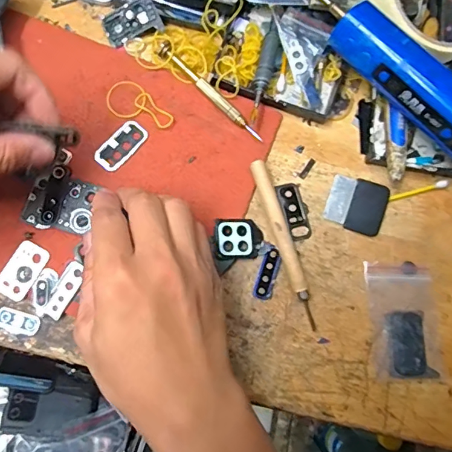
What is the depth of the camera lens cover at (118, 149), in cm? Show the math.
Edge pixels: (100, 166), (142, 126)
Actual span parallel to the image plane: about 4.3 cm
Span in the image = sqrt((142 - 100)^2 + (166 - 126)^2) = 58 px
Focal length: about 450 px
Depth = focal length * actual span / span in the image = 450 * 4.3 / 58 = 33.4 cm
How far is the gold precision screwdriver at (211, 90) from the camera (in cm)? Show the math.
Edge pixels: (160, 44), (260, 142)
Actual span parallel to the image plane: about 10.8 cm
Span in the image = sqrt((260 - 160)^2 + (142 - 44)^2) = 140 px
Depth = focal length * actual span / span in the image = 450 * 10.8 / 140 = 34.7 cm
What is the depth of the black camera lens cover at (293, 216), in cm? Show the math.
Edge pixels: (285, 183), (305, 239)
Actual span parallel to the image plane: about 4.4 cm
Span in the image = sqrt((305 - 285)^2 + (239 - 183)^2) = 59 px
Depth = focal length * actual span / span in the image = 450 * 4.4 / 59 = 33.6 cm
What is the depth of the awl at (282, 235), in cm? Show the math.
Edge pixels: (256, 159), (315, 331)
Actual span parallel to the image plane: about 13.1 cm
Span in the image = sqrt((315 - 256)^2 + (331 - 159)^2) = 182 px
Depth = focal length * actual span / span in the image = 450 * 13.1 / 182 = 32.4 cm
